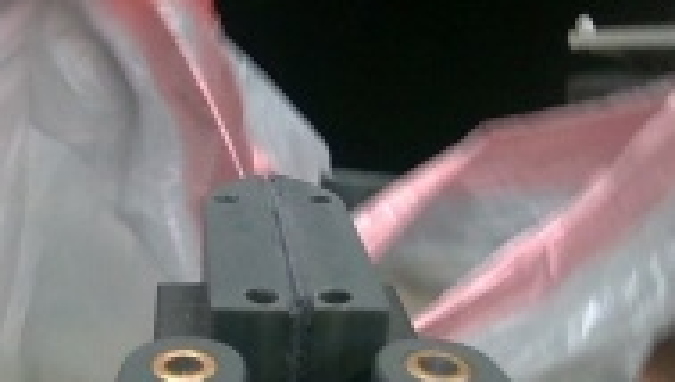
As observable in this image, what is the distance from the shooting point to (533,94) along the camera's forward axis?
3.929 ft

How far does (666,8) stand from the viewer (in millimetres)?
1092

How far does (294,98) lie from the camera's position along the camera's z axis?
1.402m

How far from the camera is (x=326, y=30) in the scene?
1.340 metres

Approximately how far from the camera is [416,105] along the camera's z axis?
4.236ft

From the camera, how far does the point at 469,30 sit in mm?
1219

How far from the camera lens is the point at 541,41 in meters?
1.172

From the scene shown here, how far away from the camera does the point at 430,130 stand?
128.8cm

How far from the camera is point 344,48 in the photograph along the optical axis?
4.365 ft
